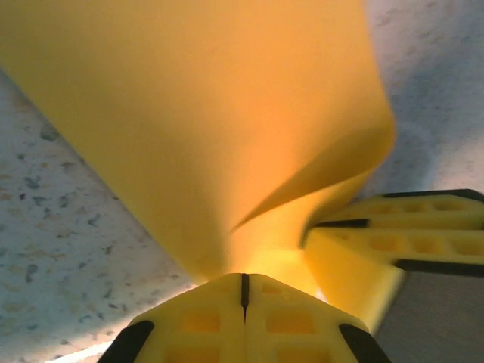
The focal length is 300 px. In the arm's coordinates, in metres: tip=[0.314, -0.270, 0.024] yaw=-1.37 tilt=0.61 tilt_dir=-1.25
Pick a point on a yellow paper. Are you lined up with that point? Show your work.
Yellow paper: pixel (232, 119)
Where the gripper would land, going straight down: (225, 267)
Gap right in the picture ≈ 0.004 m
Gap up in the picture ≈ 0.051 m
Picture right, in the arm's axes = (cos(yaw), sin(yaw)) = (cos(-1.37), sin(-1.37)) = (0.199, -0.980)
Picture up, in the arm's axes = (-sin(yaw), cos(yaw)) = (0.980, 0.199)
Move = gap right × picture right + gap up × picture up = 0.004 × (0.199, -0.980) + 0.051 × (0.980, 0.199) = (0.051, 0.006) m
Target = tip + move = (0.314, -0.270) + (0.051, 0.006) = (0.365, -0.264) m
Length of the move = √(0.051² + 0.006²) = 0.051 m
Lined up (within 0.02 m)? 0.051 ≥ 0.02, so no
